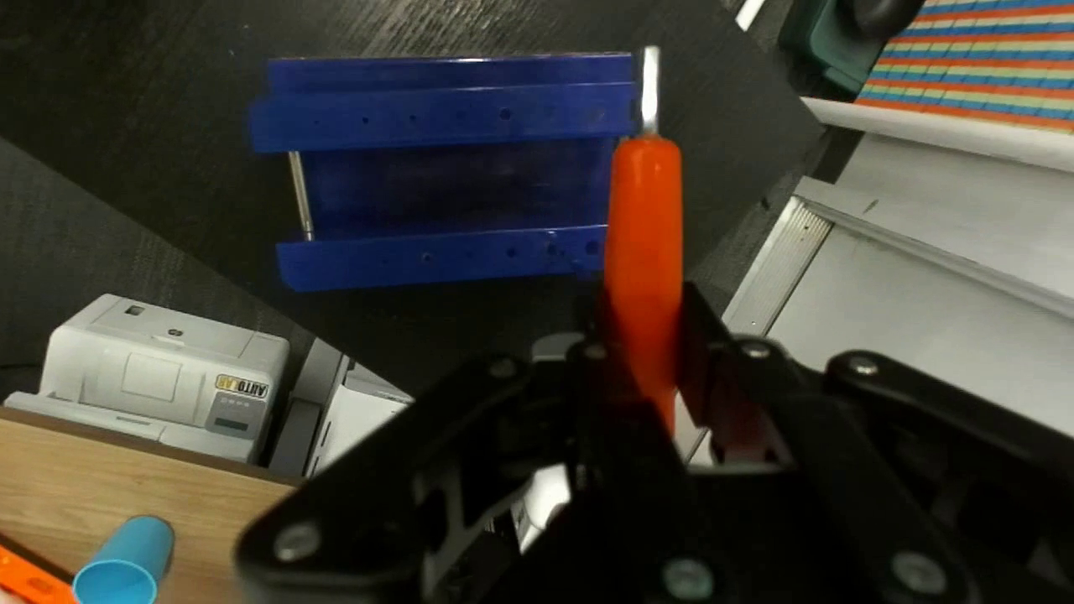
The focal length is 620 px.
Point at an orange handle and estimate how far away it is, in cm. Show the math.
Position in the image: (645, 226)
Endpoints: (602, 281), (682, 284)
Size in pixels = √((682 − 602)² + (284 − 281)²) = 80 px
Physical size ≈ 2.0 cm
Distance from the camera = focal length × physical size / size in pixels = 620 × 2.0 / 80 = 15.5 cm
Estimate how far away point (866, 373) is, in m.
0.12
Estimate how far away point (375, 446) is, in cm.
9.7
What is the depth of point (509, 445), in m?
0.12
